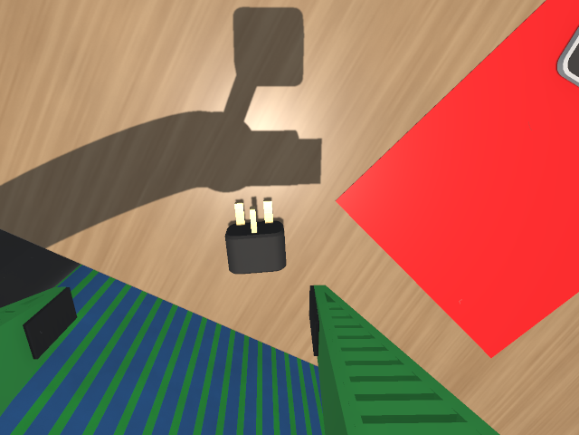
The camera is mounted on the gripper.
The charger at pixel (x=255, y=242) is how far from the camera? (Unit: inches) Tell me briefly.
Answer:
Around 9.4 in.
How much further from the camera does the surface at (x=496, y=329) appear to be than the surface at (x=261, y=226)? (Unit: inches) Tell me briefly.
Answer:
2.5 in more distance.
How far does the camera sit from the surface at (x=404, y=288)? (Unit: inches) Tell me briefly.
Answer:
The surface at (x=404, y=288) sits about 11.8 in away.
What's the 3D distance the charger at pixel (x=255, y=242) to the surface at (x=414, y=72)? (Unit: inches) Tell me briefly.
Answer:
roughly 6.6 in
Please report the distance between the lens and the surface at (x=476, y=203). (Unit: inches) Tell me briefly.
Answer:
10.9 in.
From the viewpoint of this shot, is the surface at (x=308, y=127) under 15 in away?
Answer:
yes
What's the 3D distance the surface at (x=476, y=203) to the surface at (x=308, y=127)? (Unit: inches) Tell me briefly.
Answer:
About 6.1 in.
